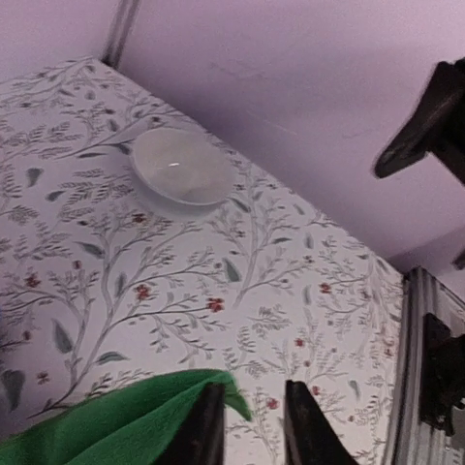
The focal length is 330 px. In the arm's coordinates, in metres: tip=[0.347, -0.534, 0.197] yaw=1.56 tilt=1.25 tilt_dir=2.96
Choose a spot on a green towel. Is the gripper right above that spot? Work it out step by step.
Green towel: pixel (79, 438)
Spot straight below the gripper: (145, 441)
Offset right in the picture ≈ -0.051 m
Offset up in the picture ≈ -0.010 m
Picture right, in the arm's axes = (cos(yaw), sin(yaw)) = (cos(1.56), sin(1.56)) = (0.011, 1.000)
Picture up, in the arm's axes = (-sin(yaw), cos(yaw)) = (-1.000, 0.011)
Move = offset right × picture right + offset up × picture up = -0.051 × (0.011, 1.000) + (-0.010) × (-1.000, 0.011) = (0.009, -0.051) m
Goal = tip + move = (0.347, -0.534) + (0.009, -0.051) = (0.356, -0.585) m
Distance to move = √(0.009² + (-0.051)²) = 0.052 m
Lined up (within 0.02 m)? 0.052 ≥ 0.02, so no
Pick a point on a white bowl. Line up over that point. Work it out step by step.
White bowl: pixel (183, 176)
Spot straight below the gripper: (145, 441)
Offset right in the picture ≈ -0.014 m, ignoring height (the point only appears right of the landing spot because of the viewpoint)
Offset up in the picture ≈ 0.289 m
Picture right, in the arm's axes = (cos(yaw), sin(yaw)) = (cos(1.56), sin(1.56)) = (0.011, 1.000)
Picture up, in the arm's axes = (-sin(yaw), cos(yaw)) = (-1.000, 0.011)
Move = offset right × picture right + offset up × picture up = -0.014 × (0.011, 1.000) + 0.289 × (-1.000, 0.011) = (-0.289, -0.011) m
Goal = tip + move = (0.347, -0.534) + (-0.289, -0.011) = (0.058, -0.545) m
Distance to move = √((-0.289)² + (-0.011)²) = 0.289 m
Already lined up (within 0.02 m)? 0.289 ≥ 0.02, so no
